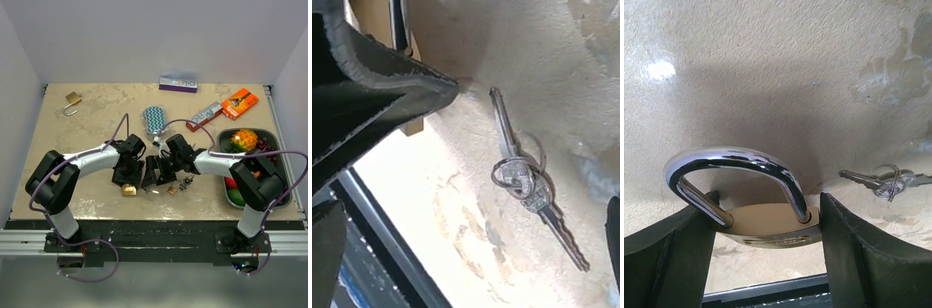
How much distance separates the camera from point 500,303?
Seen from the camera, point 500,303 lies at a depth of 22.0 centimeters.
How much distance separates the camera from point 539,15?
Seen from the camera, point 539,15 lies at a depth of 14.9 centimeters.
How much distance separates the camera from point 595,153?
Seen from the camera, point 595,153 lies at a depth of 15.0 centimeters.
